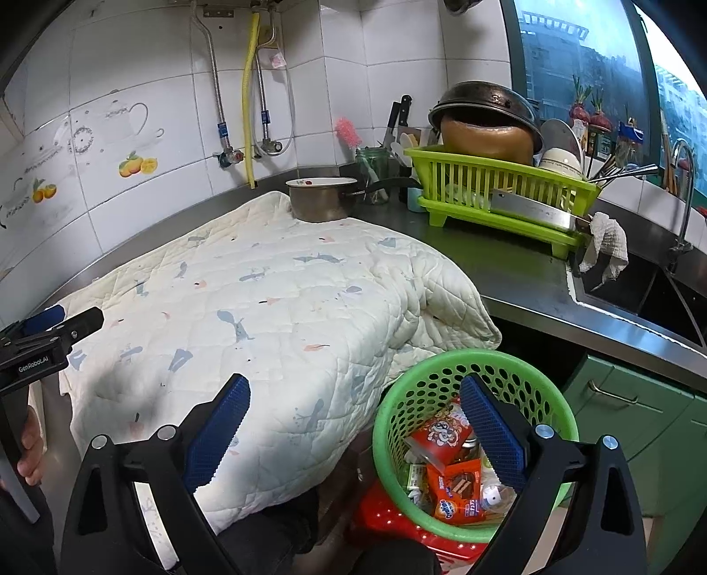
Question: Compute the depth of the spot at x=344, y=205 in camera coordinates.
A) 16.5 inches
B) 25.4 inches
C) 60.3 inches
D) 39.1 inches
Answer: B) 25.4 inches

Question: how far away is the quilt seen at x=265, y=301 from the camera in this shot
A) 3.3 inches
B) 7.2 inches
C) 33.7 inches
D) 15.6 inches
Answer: D) 15.6 inches

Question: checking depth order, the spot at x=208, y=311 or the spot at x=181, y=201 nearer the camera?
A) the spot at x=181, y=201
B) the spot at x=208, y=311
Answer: B) the spot at x=208, y=311

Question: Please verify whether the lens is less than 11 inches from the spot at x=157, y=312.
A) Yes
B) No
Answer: B) No

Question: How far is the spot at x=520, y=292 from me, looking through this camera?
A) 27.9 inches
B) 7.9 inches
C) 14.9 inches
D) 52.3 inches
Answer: C) 14.9 inches

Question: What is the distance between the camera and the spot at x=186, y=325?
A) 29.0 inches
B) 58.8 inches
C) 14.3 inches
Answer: C) 14.3 inches

